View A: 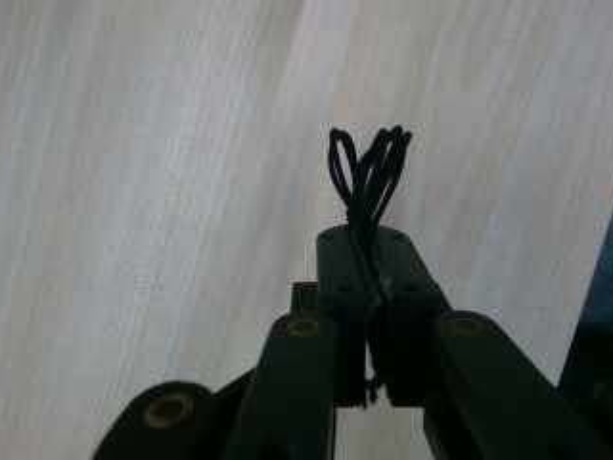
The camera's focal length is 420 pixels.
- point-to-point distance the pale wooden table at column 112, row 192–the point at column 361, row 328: 4.1 in.
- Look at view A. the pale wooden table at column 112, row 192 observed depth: 5.6 in.
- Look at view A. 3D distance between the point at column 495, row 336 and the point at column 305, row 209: 3.4 in.
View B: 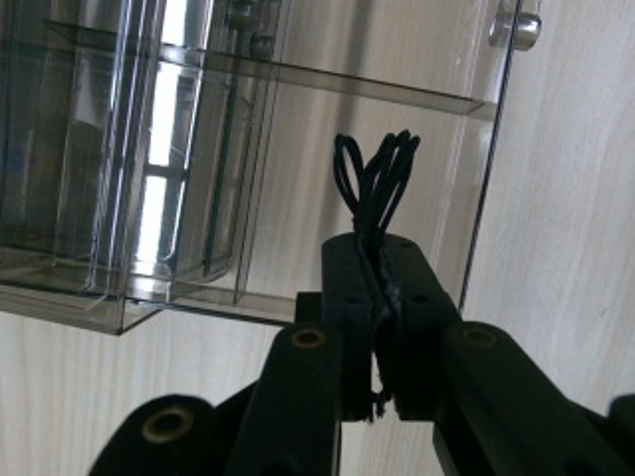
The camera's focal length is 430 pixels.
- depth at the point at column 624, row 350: 8.3 in.
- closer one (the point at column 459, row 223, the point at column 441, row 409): The point at column 441, row 409.
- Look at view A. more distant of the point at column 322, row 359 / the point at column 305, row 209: The point at column 305, row 209.
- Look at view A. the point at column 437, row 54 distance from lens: 5.6 in.
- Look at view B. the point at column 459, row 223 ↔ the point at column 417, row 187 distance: 1.1 in.
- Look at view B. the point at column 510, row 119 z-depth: 8.1 in.
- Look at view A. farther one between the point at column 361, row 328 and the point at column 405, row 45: The point at column 405, row 45.
